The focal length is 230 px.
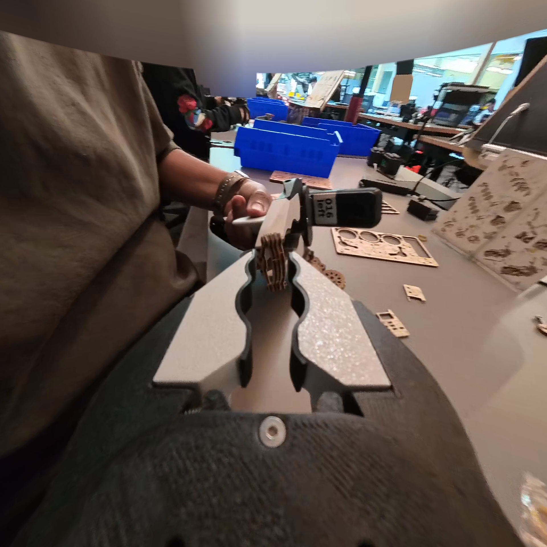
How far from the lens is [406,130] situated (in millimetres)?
2308

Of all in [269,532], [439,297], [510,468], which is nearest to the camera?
[269,532]

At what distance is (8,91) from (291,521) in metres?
0.22

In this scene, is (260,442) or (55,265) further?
(55,265)

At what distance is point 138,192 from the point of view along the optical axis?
0.24 metres

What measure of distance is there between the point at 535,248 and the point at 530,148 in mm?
178

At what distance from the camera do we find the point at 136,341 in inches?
7.51

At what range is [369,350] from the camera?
73mm

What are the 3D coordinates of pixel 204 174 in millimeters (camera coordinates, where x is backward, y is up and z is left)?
(-336, 145, 102)

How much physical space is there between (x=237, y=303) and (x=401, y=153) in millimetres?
992

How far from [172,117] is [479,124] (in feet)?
7.11

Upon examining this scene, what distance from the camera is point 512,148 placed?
397 millimetres

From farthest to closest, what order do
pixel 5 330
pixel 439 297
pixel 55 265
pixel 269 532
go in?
pixel 439 297
pixel 55 265
pixel 5 330
pixel 269 532

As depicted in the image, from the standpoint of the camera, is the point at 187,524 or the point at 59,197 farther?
the point at 59,197

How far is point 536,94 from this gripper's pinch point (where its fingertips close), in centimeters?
58.5

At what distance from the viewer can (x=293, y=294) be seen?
0.11m

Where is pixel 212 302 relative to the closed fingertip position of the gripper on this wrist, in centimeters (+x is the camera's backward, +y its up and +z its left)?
(6.1, -2.6, 2.5)

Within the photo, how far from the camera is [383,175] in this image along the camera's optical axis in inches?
31.53

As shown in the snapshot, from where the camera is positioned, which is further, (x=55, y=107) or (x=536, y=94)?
(x=536, y=94)

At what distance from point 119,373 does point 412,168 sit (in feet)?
10.13

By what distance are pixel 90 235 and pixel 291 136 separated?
1.885 ft

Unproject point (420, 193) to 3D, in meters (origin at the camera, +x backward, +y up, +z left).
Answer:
(-0.679, 0.238, -0.436)

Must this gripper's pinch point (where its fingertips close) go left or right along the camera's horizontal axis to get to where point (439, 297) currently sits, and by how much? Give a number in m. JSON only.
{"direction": "right", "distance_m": 0.226}

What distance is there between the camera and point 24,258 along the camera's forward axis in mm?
131

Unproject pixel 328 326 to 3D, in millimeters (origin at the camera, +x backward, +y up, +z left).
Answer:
(-81, -19, -20)

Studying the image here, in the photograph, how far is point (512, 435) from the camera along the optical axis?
18.5 cm

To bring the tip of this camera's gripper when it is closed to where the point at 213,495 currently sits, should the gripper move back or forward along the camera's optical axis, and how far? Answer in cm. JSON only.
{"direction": "back", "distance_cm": 11.1}
